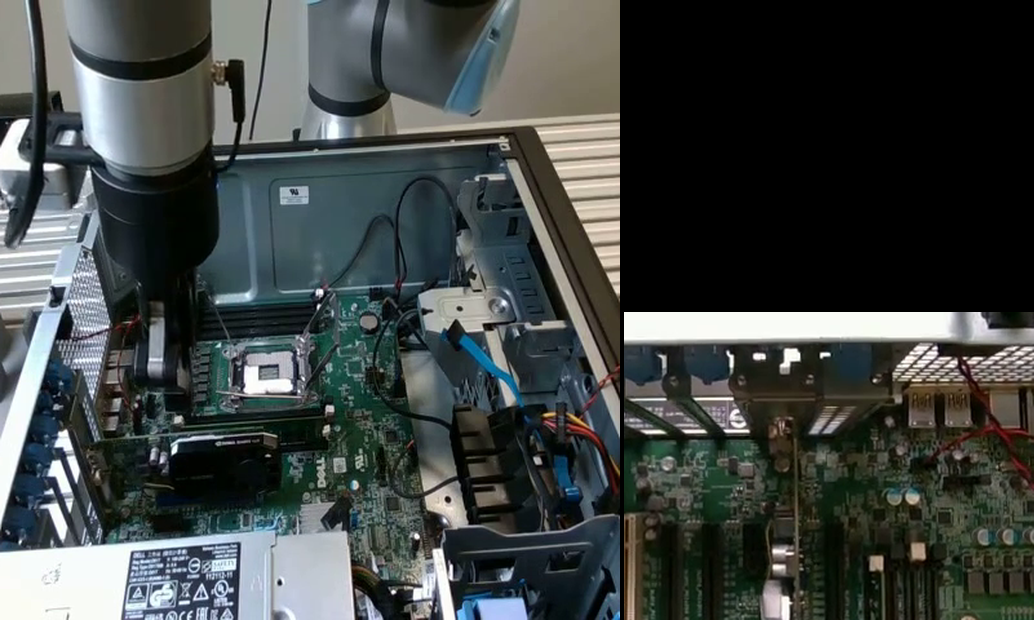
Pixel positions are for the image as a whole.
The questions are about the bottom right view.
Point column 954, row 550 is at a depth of 26 cm.
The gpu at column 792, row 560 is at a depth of 19 cm.
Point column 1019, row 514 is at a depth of 27 cm.
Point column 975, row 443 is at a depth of 27 cm.
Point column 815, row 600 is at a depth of 26 cm.
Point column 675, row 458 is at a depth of 25 cm.
